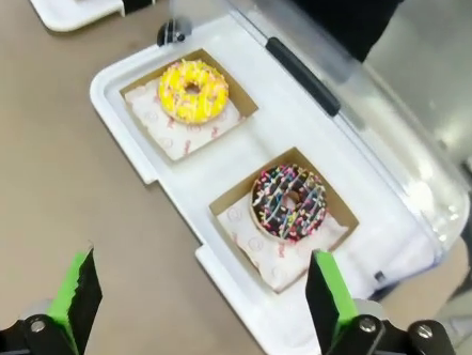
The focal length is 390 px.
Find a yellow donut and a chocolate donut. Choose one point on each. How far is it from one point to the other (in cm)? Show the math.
Yellow donut: pixel (192, 89), depth ≈ 53.3 cm
Chocolate donut: pixel (287, 194), depth ≈ 45.0 cm
Difference in the image plane ≈ 17.8 cm
Depth difference = 53.3 − 45.0 = 8.3 cm
Straight-line distance = √(difference in the image plane² + depth difference²) = √(17.8² + 8.3²) = 19.6 cm
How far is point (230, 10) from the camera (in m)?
0.384
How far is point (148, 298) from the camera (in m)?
0.423
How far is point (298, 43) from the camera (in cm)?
36.0
